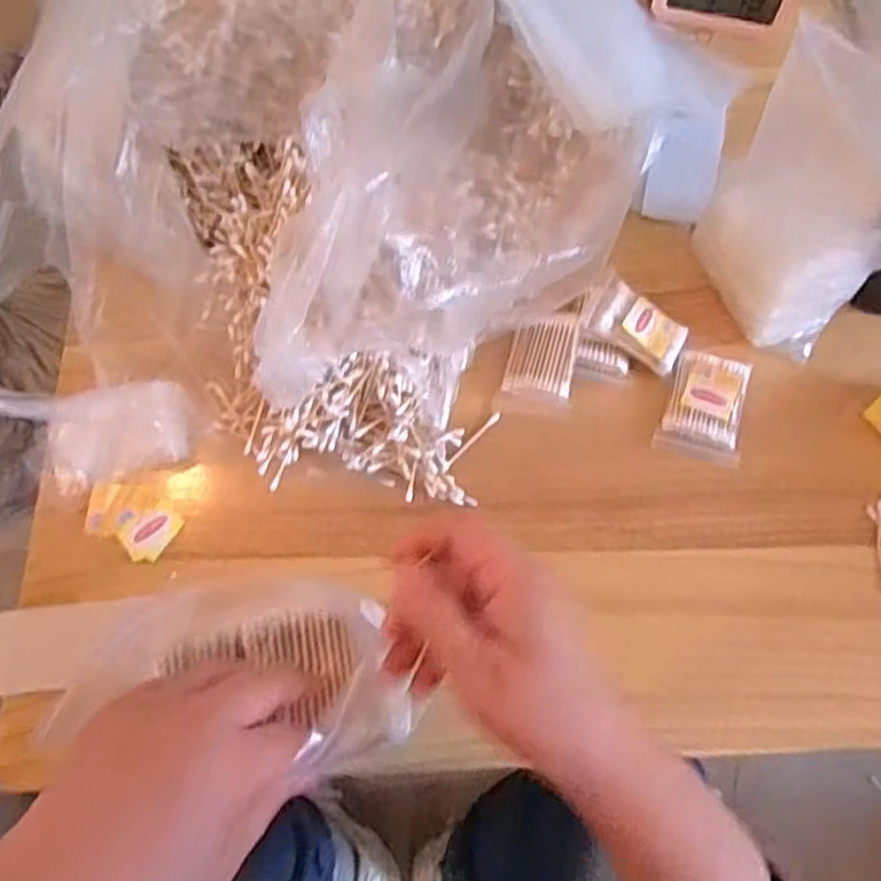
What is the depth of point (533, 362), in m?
0.624
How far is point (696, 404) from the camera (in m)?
0.615
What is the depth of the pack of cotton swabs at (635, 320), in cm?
63.7
